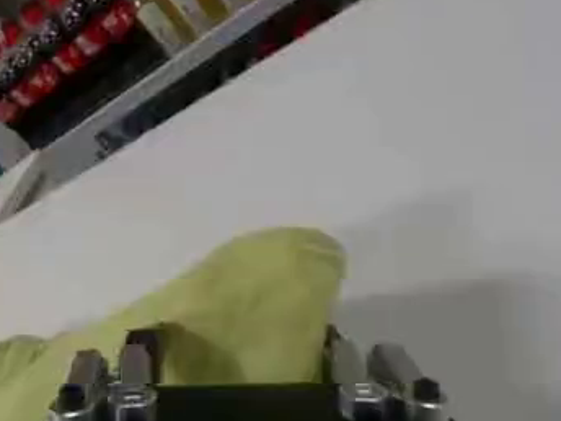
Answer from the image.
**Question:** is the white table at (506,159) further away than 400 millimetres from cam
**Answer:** Nope.

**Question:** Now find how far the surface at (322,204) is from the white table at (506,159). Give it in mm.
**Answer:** My estimate is 96 millimetres.

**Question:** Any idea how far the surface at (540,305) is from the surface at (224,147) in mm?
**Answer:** 294 millimetres or so.

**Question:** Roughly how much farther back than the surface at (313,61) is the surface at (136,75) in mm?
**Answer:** Around 639 millimetres deeper.

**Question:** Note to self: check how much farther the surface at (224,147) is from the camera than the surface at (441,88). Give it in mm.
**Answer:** Around 119 millimetres, I think.

